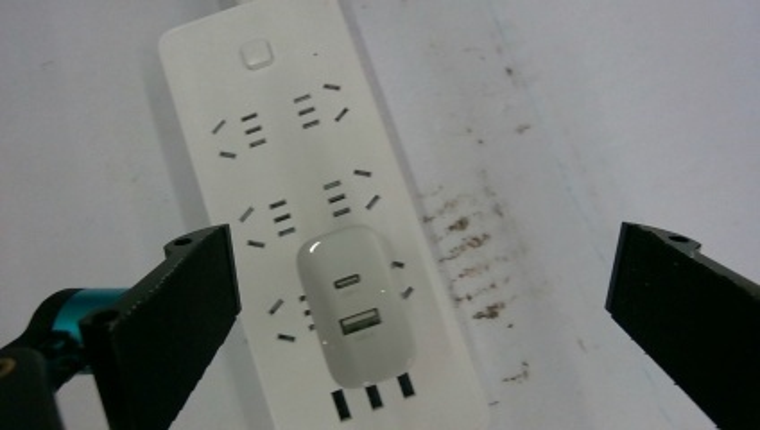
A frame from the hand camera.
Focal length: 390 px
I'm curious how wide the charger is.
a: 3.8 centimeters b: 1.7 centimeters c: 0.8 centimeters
a
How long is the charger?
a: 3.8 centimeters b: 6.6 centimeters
b
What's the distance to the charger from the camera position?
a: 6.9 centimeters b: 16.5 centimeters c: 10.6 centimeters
b
